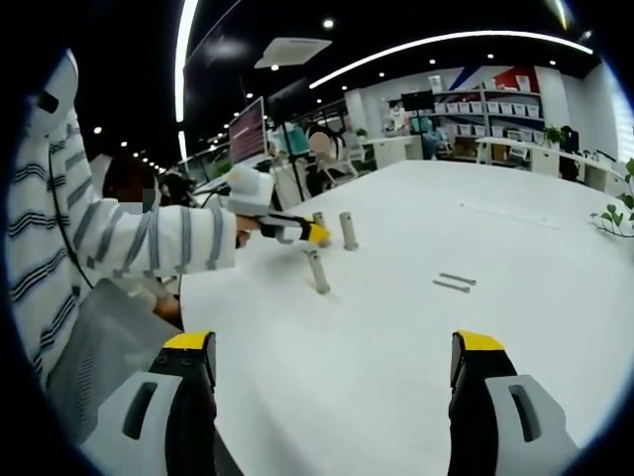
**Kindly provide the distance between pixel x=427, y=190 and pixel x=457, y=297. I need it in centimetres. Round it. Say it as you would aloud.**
forty-three centimetres

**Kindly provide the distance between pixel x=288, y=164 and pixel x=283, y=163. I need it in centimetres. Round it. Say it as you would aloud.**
nine centimetres

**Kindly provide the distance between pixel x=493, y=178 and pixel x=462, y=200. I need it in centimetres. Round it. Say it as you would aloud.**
thirty centimetres

